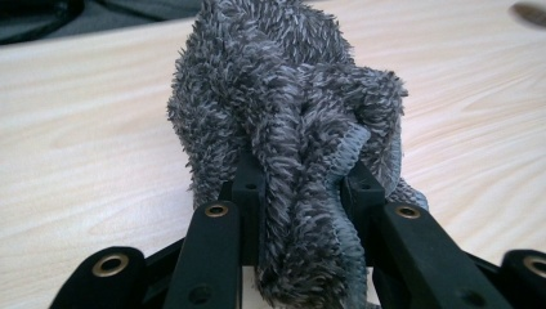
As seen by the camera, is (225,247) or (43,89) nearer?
(225,247)

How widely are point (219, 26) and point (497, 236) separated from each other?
8.01 inches

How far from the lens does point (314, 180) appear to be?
82mm

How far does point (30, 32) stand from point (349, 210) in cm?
156.4

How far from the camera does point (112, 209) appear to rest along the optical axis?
0.169 metres

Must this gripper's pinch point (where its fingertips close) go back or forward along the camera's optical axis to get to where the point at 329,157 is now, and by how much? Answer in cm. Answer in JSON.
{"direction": "back", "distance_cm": 3.2}

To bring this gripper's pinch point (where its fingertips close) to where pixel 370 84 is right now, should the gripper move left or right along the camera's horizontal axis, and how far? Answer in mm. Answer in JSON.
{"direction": "right", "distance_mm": 21}

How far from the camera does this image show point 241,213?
7.6 cm

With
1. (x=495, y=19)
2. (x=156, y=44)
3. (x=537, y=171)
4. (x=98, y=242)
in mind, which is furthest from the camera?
(x=495, y=19)

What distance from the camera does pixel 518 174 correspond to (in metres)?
0.201

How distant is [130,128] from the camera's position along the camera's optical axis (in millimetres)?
201

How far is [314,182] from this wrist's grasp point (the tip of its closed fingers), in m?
0.032

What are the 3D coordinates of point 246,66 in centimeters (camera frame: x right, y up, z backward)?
(-0.9, 3.0, -9.4)

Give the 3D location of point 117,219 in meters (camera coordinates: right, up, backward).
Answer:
(-0.092, -0.039, -0.165)

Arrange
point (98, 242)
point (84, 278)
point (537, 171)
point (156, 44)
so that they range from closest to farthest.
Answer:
1. point (84, 278)
2. point (98, 242)
3. point (537, 171)
4. point (156, 44)

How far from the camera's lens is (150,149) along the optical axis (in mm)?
192

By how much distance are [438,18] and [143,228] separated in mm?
351

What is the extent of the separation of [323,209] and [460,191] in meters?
0.161

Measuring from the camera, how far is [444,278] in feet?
0.163

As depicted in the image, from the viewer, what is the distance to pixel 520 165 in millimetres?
206

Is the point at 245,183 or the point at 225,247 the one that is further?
the point at 245,183

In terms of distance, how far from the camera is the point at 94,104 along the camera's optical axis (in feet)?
0.688

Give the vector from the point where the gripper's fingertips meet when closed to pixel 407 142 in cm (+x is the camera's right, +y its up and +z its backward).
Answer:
(9.2, 1.7, -9.6)

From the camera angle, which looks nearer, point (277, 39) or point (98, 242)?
point (277, 39)

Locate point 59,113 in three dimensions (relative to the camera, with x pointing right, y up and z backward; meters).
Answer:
(-0.157, 0.030, -0.203)

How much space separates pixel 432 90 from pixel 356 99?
19.2 centimetres

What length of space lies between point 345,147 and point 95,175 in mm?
168
